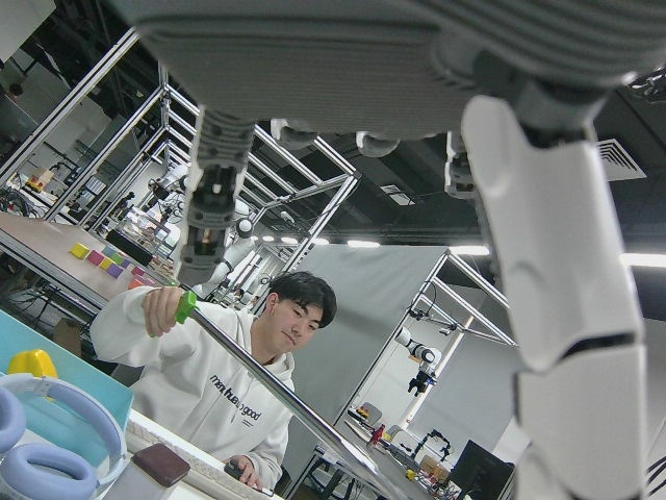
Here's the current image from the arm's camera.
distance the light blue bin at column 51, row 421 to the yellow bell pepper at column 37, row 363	11.0 centimetres
